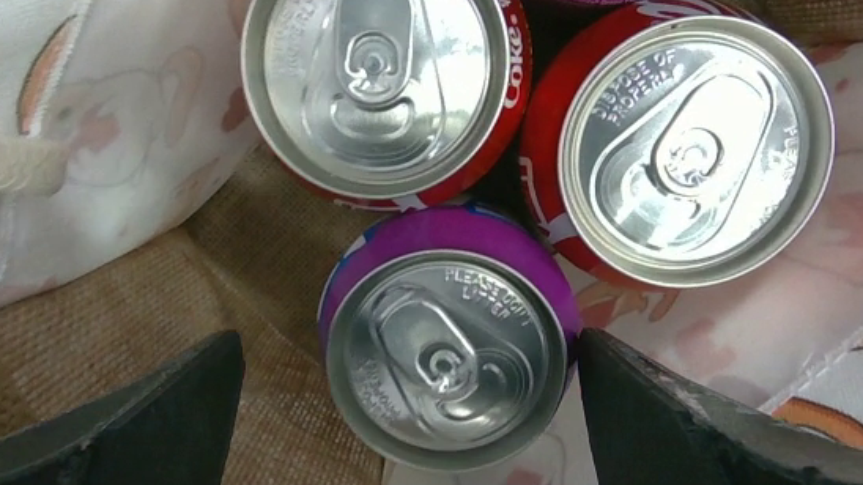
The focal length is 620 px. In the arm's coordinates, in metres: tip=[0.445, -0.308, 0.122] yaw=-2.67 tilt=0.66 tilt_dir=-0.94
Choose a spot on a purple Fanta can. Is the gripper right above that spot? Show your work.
Purple Fanta can: pixel (449, 323)
Spot straight below the gripper: (405, 334)
Error right in the image ~ 0.012 m
Error up in the image ~ 0.008 m
Image right, in the arm's axes = (cos(yaw), sin(yaw)) = (cos(-2.67), sin(-2.67)) = (-0.891, -0.454)
Image up, in the arm's axes = (-sin(yaw), cos(yaw)) = (0.454, -0.891)
Move = error right * image right + error up * image up = 0.012 * (-0.891, -0.454) + 0.008 * (0.454, -0.891) = (-0.007, -0.013) m
New position = tip + move = (0.445, -0.308) + (-0.007, -0.013) = (0.438, -0.321) m
Distance to move = sqrt((-0.007)**2 + (-0.013)**2) = 0.015 m
Lined up (within 0.02 m)? 0.015 < 0.02, so yes
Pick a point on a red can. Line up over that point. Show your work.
Red can: pixel (386, 59)
Spot straight below the gripper: (405, 334)
Error right in the image ~ -0.001 m
Error up in the image ~ 0.064 m
Image right, in the arm's axes = (cos(yaw), sin(yaw)) = (cos(-2.67), sin(-2.67)) = (-0.891, -0.454)
Image up, in the arm's axes = (-sin(yaw), cos(yaw)) = (0.454, -0.891)
Move = error right * image right + error up * image up = -0.001 * (-0.891, -0.454) + 0.064 * (0.454, -0.891) = (0.030, -0.057) m
New position = tip + move = (0.445, -0.308) + (0.030, -0.057) = (0.475, -0.365) m
Distance to move = sqrt(0.030**2 + (-0.057)**2) = 0.064 m
Lined up already (within 0.02 m)? 0.064 >= 0.02, so no
